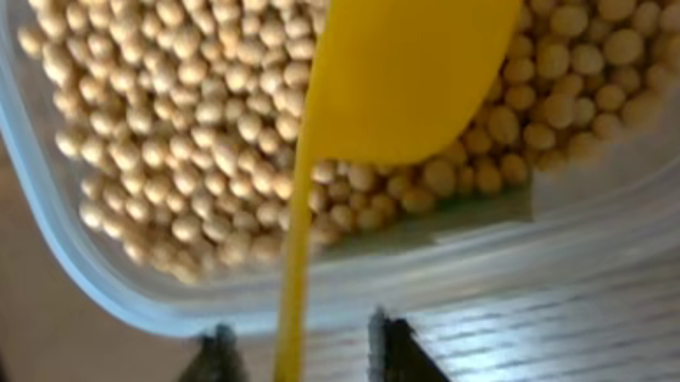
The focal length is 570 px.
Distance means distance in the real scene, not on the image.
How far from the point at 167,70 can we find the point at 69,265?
0.175 feet

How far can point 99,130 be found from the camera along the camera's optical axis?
13.7cm

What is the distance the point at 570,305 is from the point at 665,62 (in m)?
0.08

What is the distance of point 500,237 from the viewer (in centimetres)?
10.7

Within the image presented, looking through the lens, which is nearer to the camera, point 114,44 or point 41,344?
point 114,44

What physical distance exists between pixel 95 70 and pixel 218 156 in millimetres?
37

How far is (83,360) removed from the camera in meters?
0.25

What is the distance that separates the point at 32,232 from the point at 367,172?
18.2 centimetres

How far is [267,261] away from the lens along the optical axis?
0.418 ft

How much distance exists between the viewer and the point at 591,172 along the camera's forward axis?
0.11m

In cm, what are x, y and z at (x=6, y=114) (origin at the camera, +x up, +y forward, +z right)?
(1.9, 13.1, -8.1)

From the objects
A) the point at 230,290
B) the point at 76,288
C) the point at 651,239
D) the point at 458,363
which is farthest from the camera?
the point at 76,288

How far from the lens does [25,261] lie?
245mm

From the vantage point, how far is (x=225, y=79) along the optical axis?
139 mm

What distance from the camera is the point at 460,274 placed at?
0.11 metres

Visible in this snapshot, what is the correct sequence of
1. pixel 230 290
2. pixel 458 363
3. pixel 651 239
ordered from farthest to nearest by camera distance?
pixel 458 363
pixel 230 290
pixel 651 239

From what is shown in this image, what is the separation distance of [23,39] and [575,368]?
17.8cm

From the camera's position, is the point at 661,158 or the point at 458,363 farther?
the point at 458,363

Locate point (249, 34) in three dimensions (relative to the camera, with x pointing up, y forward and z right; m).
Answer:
(0.038, 0.136, -0.022)

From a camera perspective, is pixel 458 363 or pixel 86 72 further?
pixel 458 363

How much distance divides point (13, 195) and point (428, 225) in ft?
0.66

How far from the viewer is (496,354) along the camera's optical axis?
0.603 ft

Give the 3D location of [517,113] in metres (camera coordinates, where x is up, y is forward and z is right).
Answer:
(0.016, 0.122, 0.037)
